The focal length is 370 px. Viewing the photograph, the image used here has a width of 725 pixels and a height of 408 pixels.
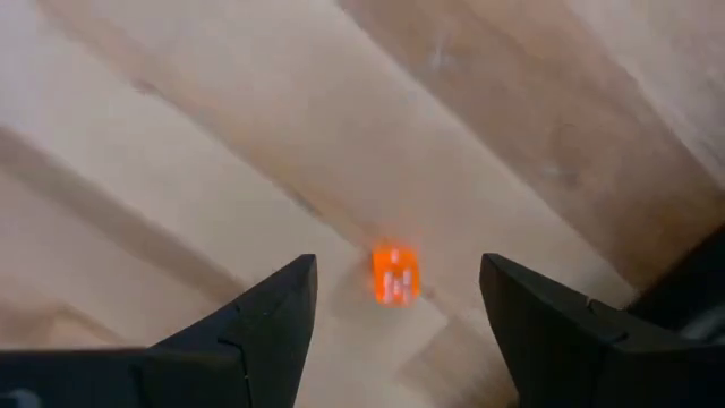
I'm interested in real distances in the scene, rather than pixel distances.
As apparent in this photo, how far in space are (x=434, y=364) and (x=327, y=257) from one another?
0.07m

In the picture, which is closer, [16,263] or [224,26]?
[224,26]

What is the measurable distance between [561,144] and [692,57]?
47mm

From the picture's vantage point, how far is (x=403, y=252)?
132 millimetres

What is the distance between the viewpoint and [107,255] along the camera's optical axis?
127 millimetres

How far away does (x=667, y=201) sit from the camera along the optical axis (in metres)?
0.13

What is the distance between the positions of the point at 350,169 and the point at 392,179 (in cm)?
1.4

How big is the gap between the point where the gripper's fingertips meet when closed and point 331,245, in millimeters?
32

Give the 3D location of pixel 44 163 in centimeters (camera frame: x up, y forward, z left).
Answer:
(1.3, 11.5, 10.4)

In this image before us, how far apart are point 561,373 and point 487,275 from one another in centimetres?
3.3

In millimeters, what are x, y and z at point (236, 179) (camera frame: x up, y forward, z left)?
(8, 120, 44)

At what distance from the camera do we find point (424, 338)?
0.15 metres

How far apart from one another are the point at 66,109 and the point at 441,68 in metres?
0.12

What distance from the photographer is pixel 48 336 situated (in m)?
0.14

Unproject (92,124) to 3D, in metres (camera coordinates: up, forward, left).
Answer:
(0.024, 0.112, 0.086)

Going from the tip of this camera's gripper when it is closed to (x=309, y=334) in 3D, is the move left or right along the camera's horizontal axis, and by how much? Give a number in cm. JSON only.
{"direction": "left", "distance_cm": 2.6}

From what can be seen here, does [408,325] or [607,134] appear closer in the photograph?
[607,134]

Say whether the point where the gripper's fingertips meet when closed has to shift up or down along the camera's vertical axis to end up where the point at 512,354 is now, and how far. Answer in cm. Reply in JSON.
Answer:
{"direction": "down", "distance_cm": 1.8}

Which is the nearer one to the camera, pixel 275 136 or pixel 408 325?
pixel 275 136

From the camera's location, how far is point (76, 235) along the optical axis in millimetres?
123

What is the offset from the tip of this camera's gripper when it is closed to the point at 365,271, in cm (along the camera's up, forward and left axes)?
(-0.6, 2.5, 1.2)

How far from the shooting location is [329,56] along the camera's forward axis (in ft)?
0.36

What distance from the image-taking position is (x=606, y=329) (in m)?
0.06

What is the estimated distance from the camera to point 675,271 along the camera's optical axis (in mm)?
139

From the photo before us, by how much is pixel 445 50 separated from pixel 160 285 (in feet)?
0.41
